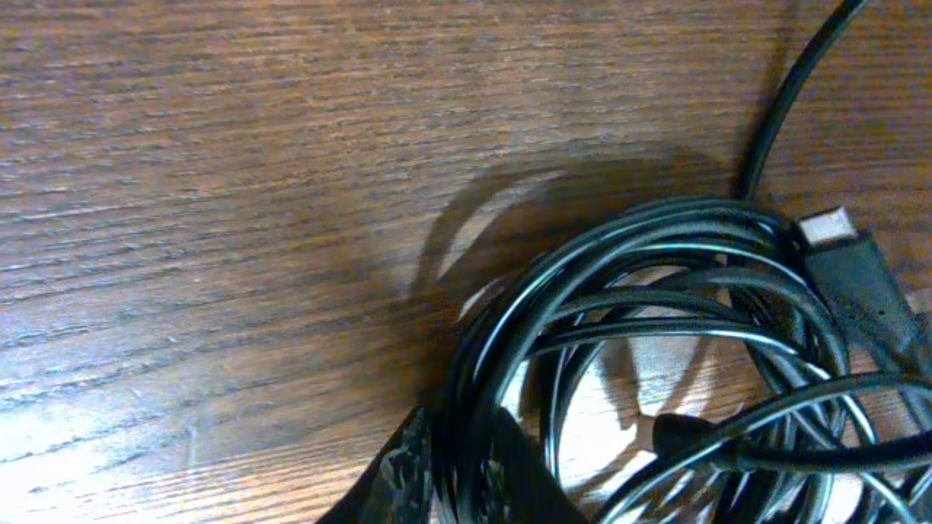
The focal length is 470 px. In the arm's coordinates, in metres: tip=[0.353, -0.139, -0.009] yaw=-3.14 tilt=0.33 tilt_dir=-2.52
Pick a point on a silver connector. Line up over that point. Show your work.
Silver connector: pixel (826, 227)
Where the gripper would land: (462, 430)
Offset right in the image ≈ 0.078 m
Offset up in the image ≈ 0.040 m
Image right, in the arm's axes = (cos(yaw), sin(yaw)) = (cos(-3.14), sin(-3.14)) = (-1.000, -0.002)
Image up, in the arm's axes = (-sin(yaw), cos(yaw)) = (0.002, -1.000)
Move = offset right · image right + offset up · image up = 0.078 · (-1.000, -0.002) + 0.040 · (0.002, -1.000) = (-0.078, -0.040) m
Target = tip + move = (0.353, -0.139) + (-0.078, -0.040) = (0.275, -0.179) m
Distance to move = √((-0.078)² + (-0.040)²) = 0.088 m
Already lined up (within 0.02 m)? 0.088 ≥ 0.02, so no
